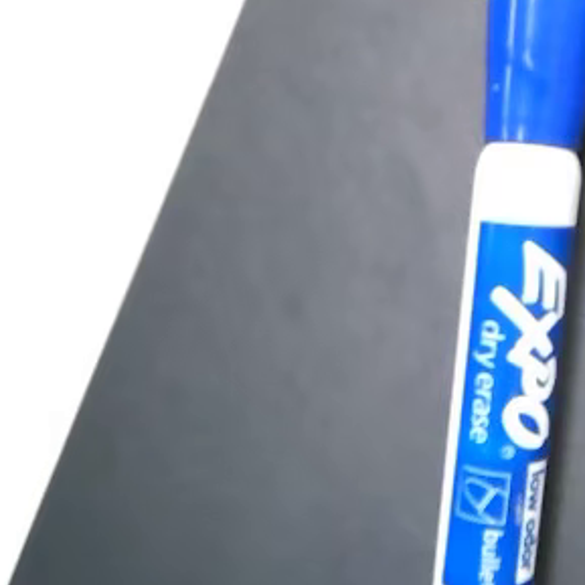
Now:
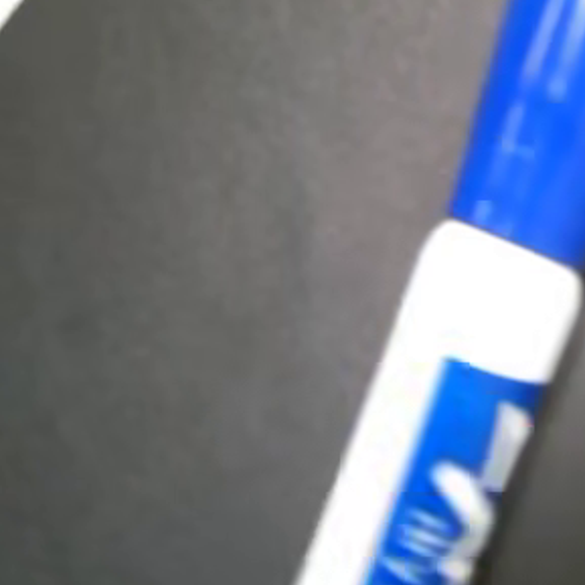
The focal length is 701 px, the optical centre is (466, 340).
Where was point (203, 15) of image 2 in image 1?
[323, 75]
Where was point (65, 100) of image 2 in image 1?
[250, 158]
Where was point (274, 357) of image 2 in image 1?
[420, 283]
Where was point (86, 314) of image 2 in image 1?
[295, 293]
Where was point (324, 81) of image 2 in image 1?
[409, 92]
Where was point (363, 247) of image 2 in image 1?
[459, 192]
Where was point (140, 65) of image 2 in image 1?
[292, 120]
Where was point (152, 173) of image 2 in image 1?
[316, 187]
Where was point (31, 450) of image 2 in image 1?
[281, 395]
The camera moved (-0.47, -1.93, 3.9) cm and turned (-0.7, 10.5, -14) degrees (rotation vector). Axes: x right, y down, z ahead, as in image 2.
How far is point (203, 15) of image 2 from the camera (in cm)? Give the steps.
In image 1: (323, 75)
Lens distortion: small
With the camera's turn undone = (323, 75) rotated by (0.7, -10.5, 14) degrees = (258, 8)
Disparity in x = 258 - 203 = 55 px
Pixels from centre = 258 - 466 = -208 px
Depth = (focal length * move right - pixels from centre * move ahead) / disparity = (701 * (-0.47) - (-208) * 3.9) / 55 = (-329.47 - (-811.2)) / 55 = 481.73 / 55 = 8.8 cm
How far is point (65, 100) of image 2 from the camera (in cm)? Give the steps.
In image 1: (250, 158)
Lens distortion: small
With the camera's turn undone = (250, 158) rotated by (0.7, -10.5, 14) degrees = (157, 69)
Disparity in x = 157 - 65 = 92 px
Pixels from centre = 157 - 466 = -309 px
Depth = (focal length * move right - pixels from centre * move ahead) / disparity = (701 * (-0.47) - (-309) * 3.9) / 92 = (-329.47 - (-1205.1)) / 92 = 875.63 / 92 = 9.5 cm
